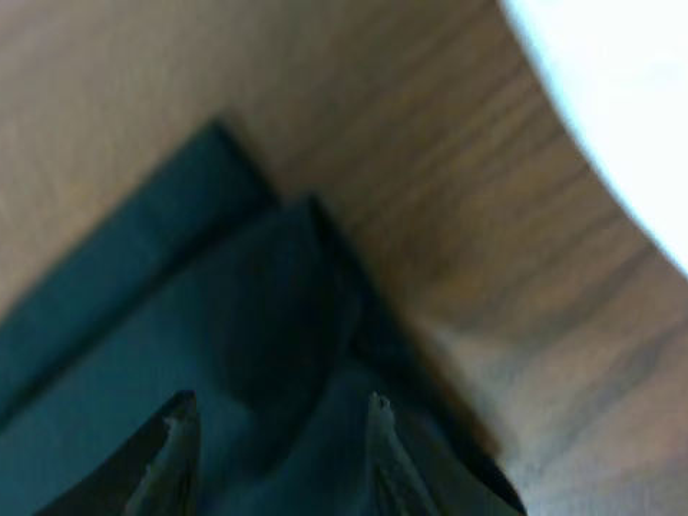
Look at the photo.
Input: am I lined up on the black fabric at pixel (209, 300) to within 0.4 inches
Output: No
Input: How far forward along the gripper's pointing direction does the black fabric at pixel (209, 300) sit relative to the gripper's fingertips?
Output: About 60 millimetres
